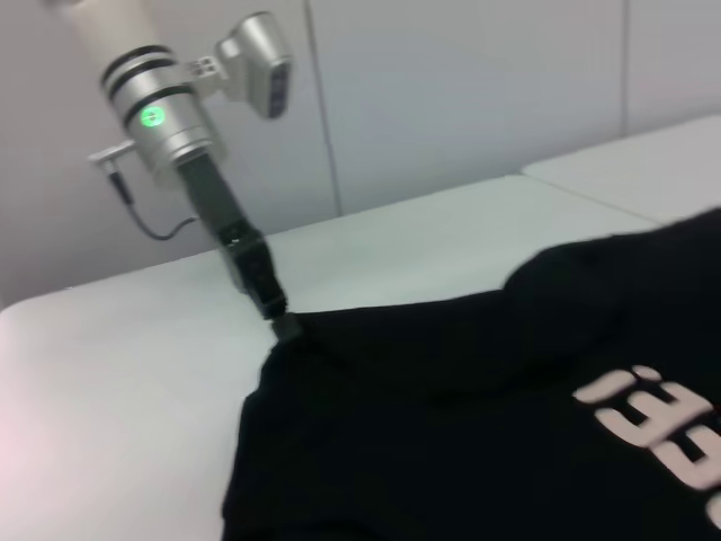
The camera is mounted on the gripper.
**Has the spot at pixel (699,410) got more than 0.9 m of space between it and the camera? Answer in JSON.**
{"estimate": false}

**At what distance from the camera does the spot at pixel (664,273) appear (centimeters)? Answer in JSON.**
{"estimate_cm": 51.5}

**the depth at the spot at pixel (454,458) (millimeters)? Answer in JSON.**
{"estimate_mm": 366}

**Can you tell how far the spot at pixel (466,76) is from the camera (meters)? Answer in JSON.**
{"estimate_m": 0.789}

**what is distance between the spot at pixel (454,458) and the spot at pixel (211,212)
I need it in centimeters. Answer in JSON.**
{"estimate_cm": 21.2}

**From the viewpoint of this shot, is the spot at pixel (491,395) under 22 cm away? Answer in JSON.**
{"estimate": false}

